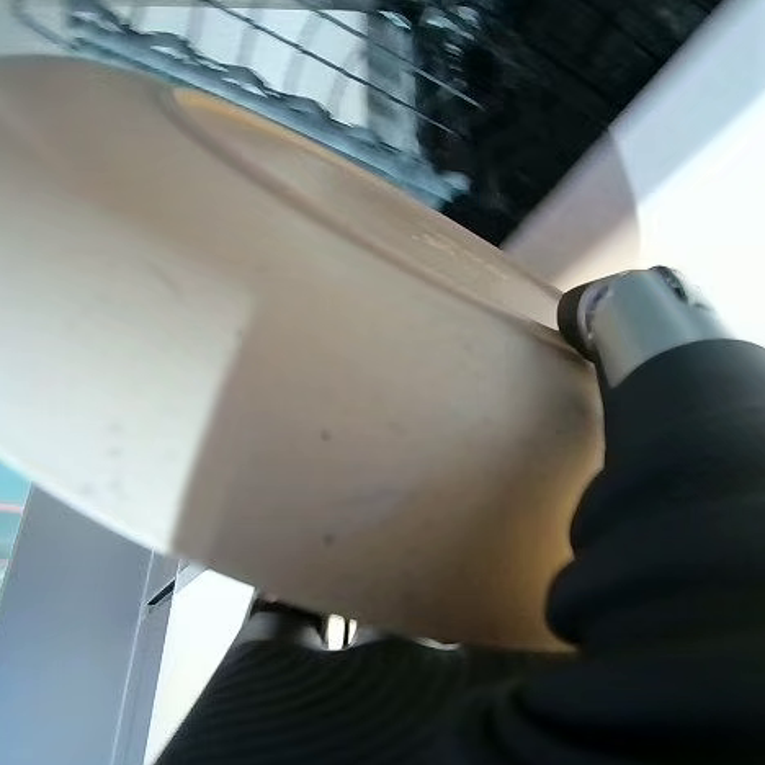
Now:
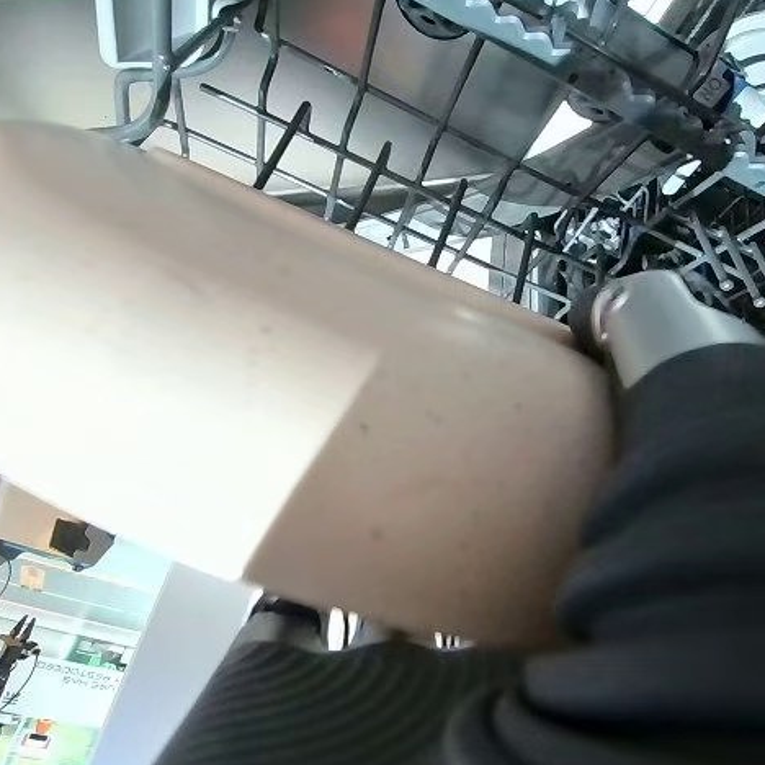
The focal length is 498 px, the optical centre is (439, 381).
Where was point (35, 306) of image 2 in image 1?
out of view
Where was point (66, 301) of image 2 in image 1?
out of view
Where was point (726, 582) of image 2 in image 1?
on the gripper
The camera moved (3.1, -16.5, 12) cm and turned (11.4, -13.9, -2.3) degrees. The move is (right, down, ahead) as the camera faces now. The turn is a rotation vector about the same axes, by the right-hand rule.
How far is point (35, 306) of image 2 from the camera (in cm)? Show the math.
In image 1: out of view, so can't triangulate
Depth by eye ≈ 7.0 cm
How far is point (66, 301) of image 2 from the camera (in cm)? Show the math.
In image 1: out of view, so can't triangulate
Depth by eye ≈ 6.9 cm
